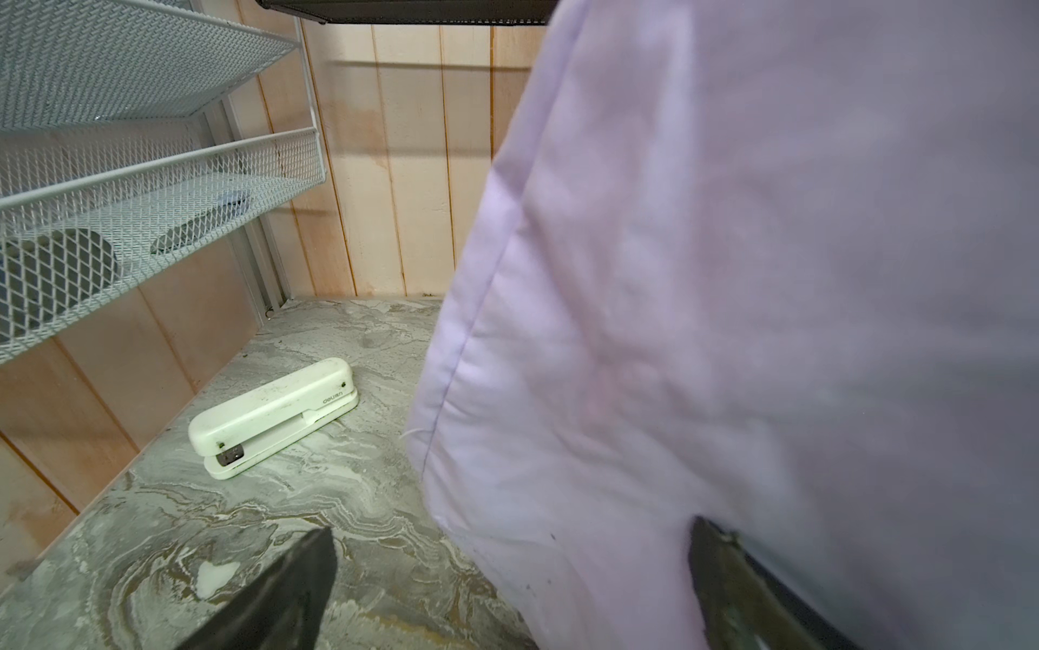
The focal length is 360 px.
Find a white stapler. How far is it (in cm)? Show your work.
Pixel: (276, 411)
Edges: (261, 385), (290, 444)
Size in pixels = √((290 - 261)² + (444 - 385)²) = 66 px
Real size ≈ 4.5 cm
Distance = focal length × real size / size in pixels = 360 × 4.5 / 66 = 24.5 cm
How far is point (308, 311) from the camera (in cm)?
42.4
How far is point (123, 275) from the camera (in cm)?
18.9
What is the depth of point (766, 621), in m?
0.07
